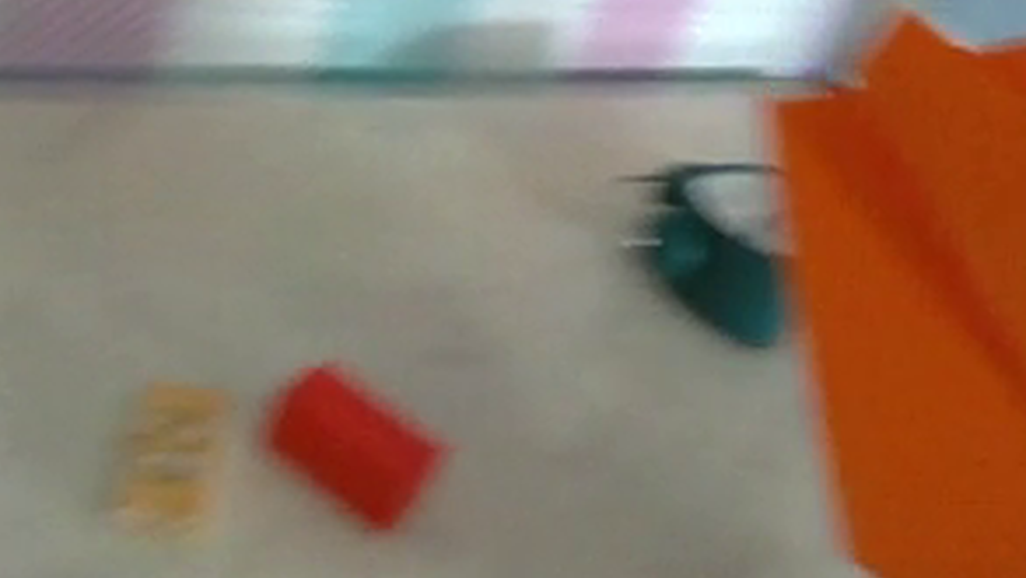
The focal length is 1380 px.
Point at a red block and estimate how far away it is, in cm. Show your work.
Position in the image: (334, 429)
Endpoints: (286, 396), (418, 494)
Size in the image = √((418 − 286)² + (494 − 396)²) = 164 px
True size ≈ 6.0 cm
Distance = focal length × true size ÷ size in the image = 1380 × 6.0 ÷ 164 = 50.5 cm
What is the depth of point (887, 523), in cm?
28.3
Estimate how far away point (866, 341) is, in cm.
28.0
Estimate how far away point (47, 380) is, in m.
0.498
